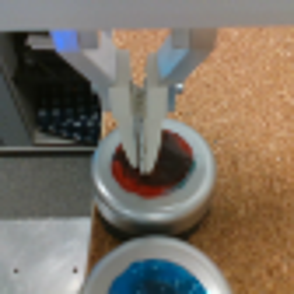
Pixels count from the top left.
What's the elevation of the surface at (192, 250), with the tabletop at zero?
About 3.7 cm

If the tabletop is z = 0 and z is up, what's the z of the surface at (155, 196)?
About 3.8 cm

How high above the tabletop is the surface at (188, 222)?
About 2.4 cm

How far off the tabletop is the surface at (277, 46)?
About 0.0 cm

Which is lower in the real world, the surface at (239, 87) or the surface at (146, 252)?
The surface at (239, 87)

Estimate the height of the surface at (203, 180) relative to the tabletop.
About 3.7 cm

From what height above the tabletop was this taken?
About 19.7 cm

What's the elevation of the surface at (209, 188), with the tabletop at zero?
About 3.4 cm

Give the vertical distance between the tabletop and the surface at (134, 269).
About 4.5 cm

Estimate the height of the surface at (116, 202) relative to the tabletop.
About 3.3 cm

